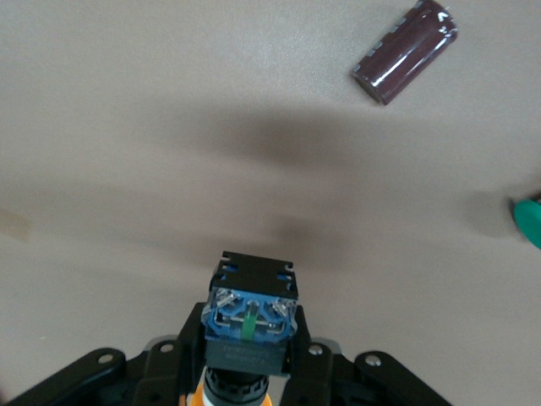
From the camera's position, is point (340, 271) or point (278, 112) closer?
point (278, 112)

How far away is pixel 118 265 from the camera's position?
0.27 meters

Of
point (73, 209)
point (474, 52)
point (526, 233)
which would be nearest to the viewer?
point (474, 52)

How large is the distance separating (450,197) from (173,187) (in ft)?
0.64

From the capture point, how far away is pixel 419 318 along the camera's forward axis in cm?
25.6

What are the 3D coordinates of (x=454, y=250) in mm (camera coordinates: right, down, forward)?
(131, 34, 235)

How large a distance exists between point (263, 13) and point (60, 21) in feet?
0.44

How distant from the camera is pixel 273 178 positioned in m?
0.23

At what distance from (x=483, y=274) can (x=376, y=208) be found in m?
0.10

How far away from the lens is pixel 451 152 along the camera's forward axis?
213 millimetres

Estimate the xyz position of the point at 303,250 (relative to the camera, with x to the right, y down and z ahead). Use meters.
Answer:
(0.023, 0.035, 0.247)

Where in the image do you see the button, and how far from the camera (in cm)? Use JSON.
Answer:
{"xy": [248, 326], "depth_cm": 12.6}

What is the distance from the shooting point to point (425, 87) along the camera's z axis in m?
0.20

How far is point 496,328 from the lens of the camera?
0.25m

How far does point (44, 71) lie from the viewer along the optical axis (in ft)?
0.73

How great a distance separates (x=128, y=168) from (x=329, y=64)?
0.521 ft

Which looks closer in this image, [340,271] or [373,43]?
[373,43]

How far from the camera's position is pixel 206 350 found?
0.13 meters
